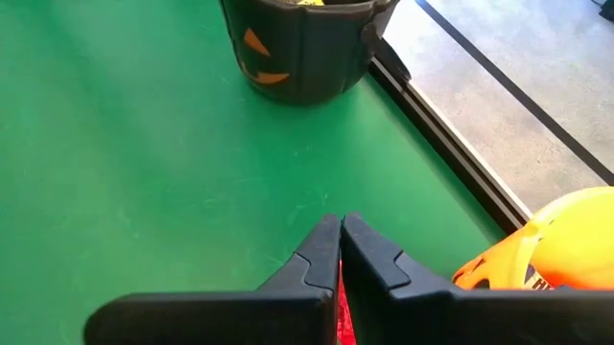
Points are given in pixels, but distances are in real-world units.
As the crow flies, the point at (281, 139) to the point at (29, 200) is 24 cm.
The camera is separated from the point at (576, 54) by 180 cm.
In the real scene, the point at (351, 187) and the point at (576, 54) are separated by 223 cm, point to point.
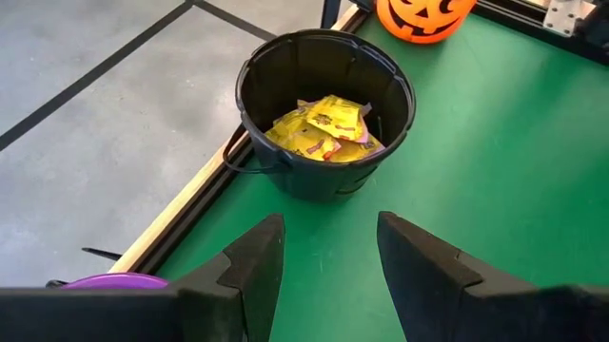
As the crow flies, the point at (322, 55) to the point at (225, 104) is 126 cm.
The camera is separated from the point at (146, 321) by 4 cm.
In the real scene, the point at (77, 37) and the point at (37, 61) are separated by 24 cm, point to point.
